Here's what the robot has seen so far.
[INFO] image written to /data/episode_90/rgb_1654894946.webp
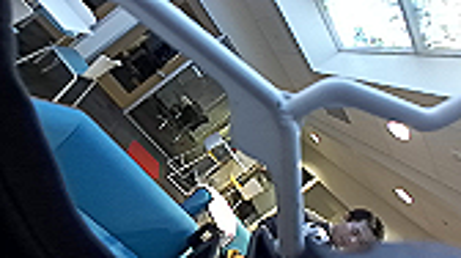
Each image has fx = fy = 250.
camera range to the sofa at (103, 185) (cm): 128
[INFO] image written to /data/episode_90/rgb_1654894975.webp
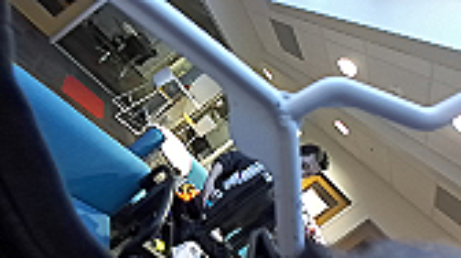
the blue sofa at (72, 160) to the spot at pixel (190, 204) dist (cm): 69
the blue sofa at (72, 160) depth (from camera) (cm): 118
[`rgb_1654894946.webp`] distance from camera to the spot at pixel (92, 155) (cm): 124
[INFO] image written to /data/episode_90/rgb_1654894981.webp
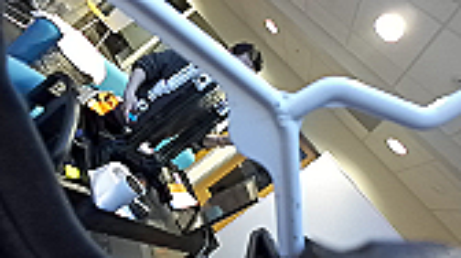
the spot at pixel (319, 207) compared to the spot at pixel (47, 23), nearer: spot at pixel (47, 23)
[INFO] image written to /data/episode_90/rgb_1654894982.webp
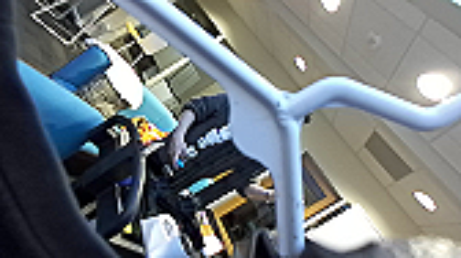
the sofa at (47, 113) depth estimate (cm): 88
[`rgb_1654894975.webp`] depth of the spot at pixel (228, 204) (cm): 136
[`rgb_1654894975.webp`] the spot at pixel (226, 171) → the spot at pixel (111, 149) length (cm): 64
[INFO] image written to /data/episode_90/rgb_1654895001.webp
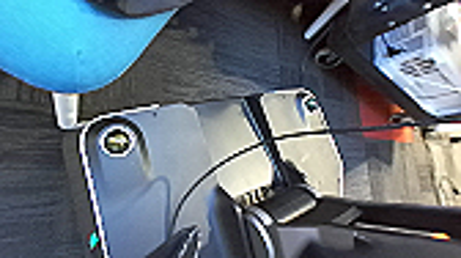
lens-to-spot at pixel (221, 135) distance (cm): 60
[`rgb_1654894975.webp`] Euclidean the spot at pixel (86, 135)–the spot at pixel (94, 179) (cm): 25
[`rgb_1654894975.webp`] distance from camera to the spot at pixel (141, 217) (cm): 110
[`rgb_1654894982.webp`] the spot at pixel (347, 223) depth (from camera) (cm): 200
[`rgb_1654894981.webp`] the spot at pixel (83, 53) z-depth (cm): 177
